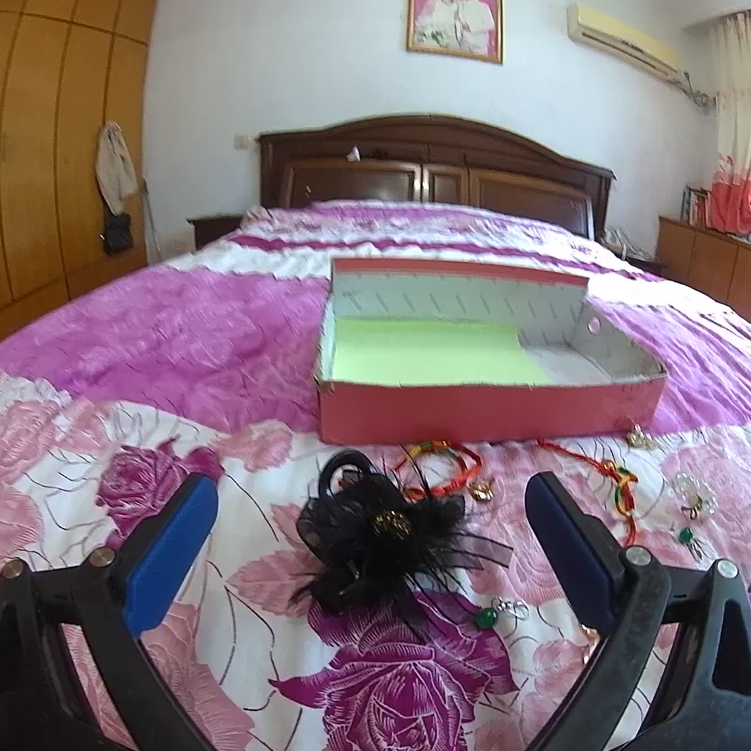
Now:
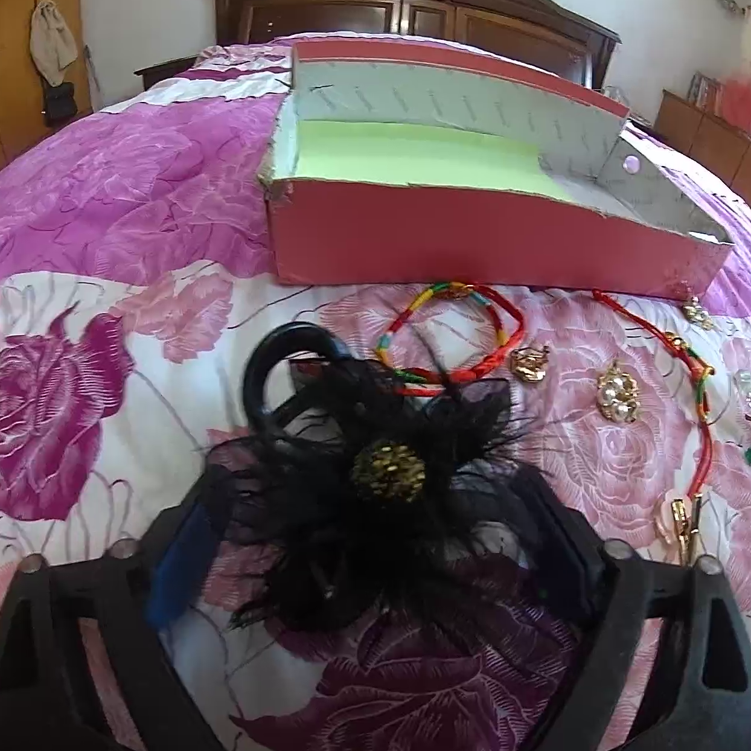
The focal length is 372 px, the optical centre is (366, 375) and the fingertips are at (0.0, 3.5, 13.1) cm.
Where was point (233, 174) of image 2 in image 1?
[288, 358]
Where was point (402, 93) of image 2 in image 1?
[410, 297]
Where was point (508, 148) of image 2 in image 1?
[491, 332]
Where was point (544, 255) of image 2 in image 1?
[499, 419]
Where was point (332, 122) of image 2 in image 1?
[359, 320]
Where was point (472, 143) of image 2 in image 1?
[463, 331]
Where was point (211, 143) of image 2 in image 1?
[270, 329]
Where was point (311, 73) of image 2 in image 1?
[344, 282]
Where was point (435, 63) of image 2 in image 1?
[433, 272]
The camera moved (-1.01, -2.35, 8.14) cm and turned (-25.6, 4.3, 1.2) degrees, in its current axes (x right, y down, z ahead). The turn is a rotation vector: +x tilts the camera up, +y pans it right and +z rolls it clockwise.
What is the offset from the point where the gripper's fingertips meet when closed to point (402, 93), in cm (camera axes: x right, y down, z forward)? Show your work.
Match in image 1: (410, 297)
Lens distortion: too large to triangulate
Depth ≈ 20.2 cm
Right of the camera ≈ 2.5 cm
Down from the camera ≈ -19.5 cm
From the fingertips = (right, down, depth) - fingertips = (2.5, -19.5, 20.2) - (0.0, 3.5, 13.1) = (2.5, -23.0, 7.1) cm
Between the fingers? no
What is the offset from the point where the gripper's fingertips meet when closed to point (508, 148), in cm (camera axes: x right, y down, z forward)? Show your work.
Match in image 1: (491, 332)
Lens distortion: too large to triangulate
Depth ≈ 24.0 cm
Right of the camera ≈ 11.2 cm
Down from the camera ≈ -18.0 cm
From the fingertips = (right, down, depth) - fingertips = (11.2, -18.0, 24.0) - (0.0, 3.5, 13.1) = (11.2, -21.5, 10.9) cm
Between the fingers? no
